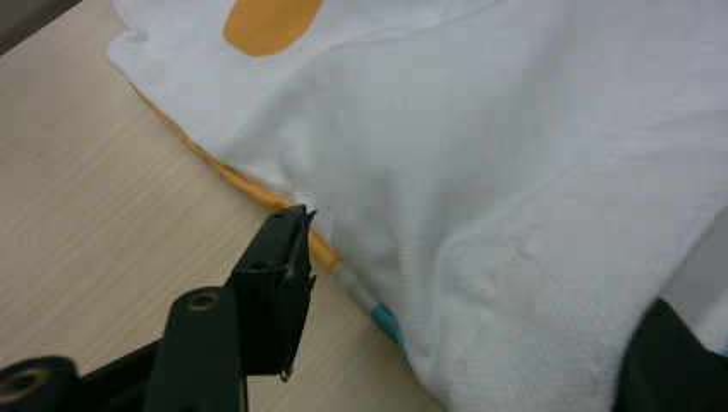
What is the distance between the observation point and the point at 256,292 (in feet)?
0.239

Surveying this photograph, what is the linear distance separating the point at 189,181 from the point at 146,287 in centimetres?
5.8

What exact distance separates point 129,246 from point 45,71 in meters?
0.227

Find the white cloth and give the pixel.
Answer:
[515, 198]

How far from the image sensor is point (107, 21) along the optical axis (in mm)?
318

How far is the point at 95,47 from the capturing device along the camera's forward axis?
300mm

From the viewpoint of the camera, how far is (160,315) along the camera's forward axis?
16.1 centimetres

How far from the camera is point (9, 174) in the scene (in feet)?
0.797

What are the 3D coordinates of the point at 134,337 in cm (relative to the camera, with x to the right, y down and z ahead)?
(-9.9, 5.6, 15.9)

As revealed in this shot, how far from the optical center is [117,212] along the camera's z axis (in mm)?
200

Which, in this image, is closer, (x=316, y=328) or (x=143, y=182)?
(x=316, y=328)

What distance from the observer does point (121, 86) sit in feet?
0.856

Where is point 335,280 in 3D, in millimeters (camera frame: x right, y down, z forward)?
(-10, 27, 137)

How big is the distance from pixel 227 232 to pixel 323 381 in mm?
82

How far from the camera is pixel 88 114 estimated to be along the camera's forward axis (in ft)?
0.837

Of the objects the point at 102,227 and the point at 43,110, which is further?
the point at 43,110

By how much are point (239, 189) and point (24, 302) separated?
12.1cm

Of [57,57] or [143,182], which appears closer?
[143,182]
